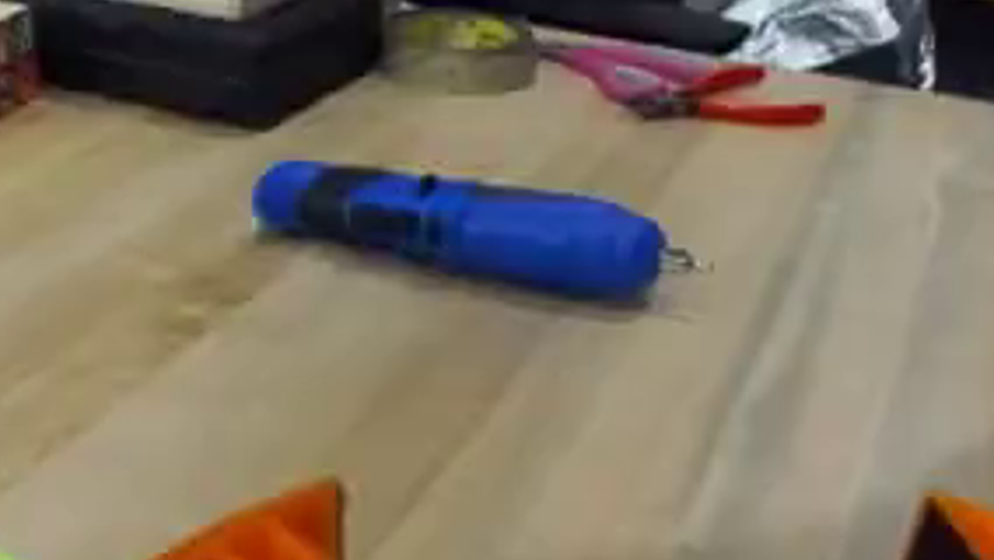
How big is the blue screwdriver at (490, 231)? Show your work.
Real size ≈ 22.7 cm
Endpoints: (254, 192), (692, 265)
Size in pixels = √((692 − 254)² + (265 − 192)²) = 444 px
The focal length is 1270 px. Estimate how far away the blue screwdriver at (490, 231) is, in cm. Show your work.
Depth = focal length × real size ÷ size in pixels = 1270 × 22.7 ÷ 444 = 64.9 cm
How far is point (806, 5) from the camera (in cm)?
153.2
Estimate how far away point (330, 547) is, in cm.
17.5
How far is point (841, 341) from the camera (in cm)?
58.7
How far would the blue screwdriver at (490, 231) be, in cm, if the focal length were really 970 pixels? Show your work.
Depth = focal length × real size ÷ size in pixels = 970 × 22.7 ÷ 444 = 49.6 cm
